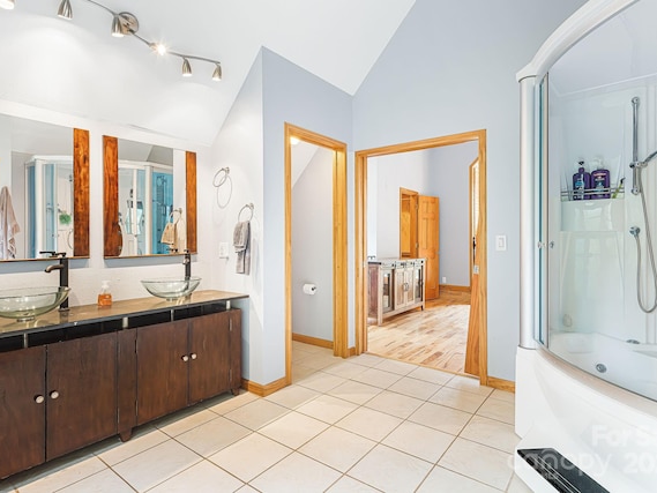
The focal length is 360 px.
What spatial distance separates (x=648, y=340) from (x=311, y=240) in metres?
2.95

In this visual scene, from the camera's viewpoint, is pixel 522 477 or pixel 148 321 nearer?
pixel 522 477

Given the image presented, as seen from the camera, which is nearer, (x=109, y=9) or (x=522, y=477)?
(x=522, y=477)

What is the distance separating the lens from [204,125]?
120 inches

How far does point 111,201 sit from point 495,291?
297 centimetres

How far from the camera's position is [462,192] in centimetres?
767

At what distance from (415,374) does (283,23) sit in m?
3.07

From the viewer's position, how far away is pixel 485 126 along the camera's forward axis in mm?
2883

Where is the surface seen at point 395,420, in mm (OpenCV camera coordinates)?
(444, 1149, 2372)

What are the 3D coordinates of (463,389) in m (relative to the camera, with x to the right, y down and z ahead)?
(1.08, 1.14, 2.84)

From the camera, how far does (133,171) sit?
2.74 meters

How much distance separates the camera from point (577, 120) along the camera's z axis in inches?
93.1

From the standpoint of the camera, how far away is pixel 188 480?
71.6 inches

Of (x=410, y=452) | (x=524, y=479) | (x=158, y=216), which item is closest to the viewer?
(x=524, y=479)

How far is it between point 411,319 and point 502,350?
8.45 ft

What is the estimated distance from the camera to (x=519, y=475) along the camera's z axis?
1.75m

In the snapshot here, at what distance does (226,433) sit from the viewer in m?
2.27

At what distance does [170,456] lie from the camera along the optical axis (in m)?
2.04

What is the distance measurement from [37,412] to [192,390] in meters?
0.86

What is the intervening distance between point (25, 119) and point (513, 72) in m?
3.36

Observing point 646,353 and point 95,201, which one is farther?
point 95,201

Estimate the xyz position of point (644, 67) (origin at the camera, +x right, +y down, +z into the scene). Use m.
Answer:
(2.04, -1.15, 2.25)

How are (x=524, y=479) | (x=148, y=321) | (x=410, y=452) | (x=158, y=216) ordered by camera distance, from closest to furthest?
1. (x=524, y=479)
2. (x=410, y=452)
3. (x=148, y=321)
4. (x=158, y=216)
